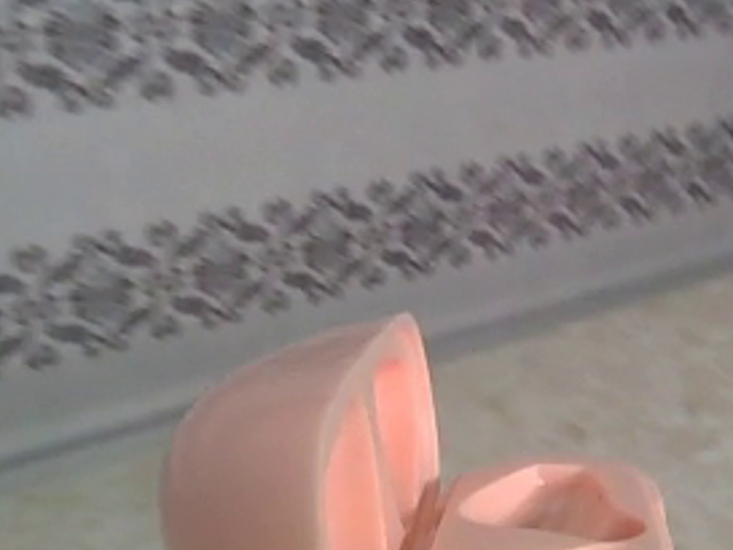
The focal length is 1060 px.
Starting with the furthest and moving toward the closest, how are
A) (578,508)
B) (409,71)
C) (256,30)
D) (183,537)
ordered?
(409,71), (256,30), (578,508), (183,537)

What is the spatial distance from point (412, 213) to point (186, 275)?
130 millimetres

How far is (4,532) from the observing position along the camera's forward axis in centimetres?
50.1

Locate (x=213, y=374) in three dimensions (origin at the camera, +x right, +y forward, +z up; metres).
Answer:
(-0.081, 0.591, -0.054)

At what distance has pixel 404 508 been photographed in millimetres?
90

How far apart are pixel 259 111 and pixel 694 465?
29.5 centimetres

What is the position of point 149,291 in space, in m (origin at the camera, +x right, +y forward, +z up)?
(-0.105, 0.545, -0.008)

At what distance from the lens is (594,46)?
59.7cm

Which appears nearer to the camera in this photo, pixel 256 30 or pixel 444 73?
pixel 256 30

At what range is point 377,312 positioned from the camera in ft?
2.057

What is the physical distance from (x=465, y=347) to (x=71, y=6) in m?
0.303

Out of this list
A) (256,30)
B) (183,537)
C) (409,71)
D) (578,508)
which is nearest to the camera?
(183,537)

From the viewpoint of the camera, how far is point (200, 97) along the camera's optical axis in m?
0.500

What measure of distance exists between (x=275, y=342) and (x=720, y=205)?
1.127ft

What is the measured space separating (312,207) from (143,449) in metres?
0.148

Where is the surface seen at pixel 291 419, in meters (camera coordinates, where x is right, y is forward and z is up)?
(-0.005, 0.074, -0.010)

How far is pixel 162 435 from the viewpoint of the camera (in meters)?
0.559

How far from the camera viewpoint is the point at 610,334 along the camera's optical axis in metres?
0.654

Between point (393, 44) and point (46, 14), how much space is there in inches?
6.46

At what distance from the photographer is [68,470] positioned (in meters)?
0.533

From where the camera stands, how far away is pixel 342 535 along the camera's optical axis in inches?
2.92
